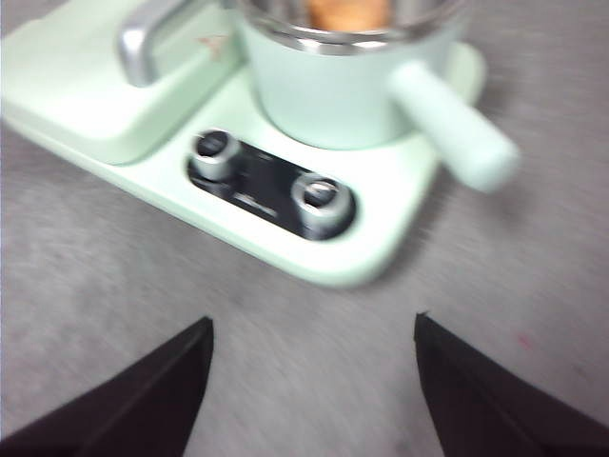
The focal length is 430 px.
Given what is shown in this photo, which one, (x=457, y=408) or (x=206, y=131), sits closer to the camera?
(x=457, y=408)

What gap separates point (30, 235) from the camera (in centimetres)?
35.7

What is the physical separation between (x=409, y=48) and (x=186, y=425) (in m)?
0.228

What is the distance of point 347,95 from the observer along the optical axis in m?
0.271

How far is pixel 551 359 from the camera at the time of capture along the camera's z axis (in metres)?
0.282

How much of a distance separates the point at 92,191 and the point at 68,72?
0.332 ft

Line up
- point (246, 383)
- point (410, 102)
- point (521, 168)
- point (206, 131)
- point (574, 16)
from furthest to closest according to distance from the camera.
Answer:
point (574, 16) > point (521, 168) > point (206, 131) > point (246, 383) > point (410, 102)

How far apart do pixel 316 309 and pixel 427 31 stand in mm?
194

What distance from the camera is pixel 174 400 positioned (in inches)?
3.77

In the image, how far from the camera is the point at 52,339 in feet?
1.006

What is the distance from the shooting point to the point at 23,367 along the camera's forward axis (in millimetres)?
296

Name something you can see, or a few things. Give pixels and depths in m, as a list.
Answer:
- pot (328, 90): 0.270 m

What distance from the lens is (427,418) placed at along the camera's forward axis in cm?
26.7

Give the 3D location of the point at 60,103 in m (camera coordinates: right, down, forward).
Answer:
(-0.182, -0.090, 0.312)

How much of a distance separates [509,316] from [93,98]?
13.11 inches

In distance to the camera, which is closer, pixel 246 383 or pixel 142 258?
pixel 246 383

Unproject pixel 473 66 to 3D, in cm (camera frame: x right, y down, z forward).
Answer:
(13.5, -13.5, 36.1)

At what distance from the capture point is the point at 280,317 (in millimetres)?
308
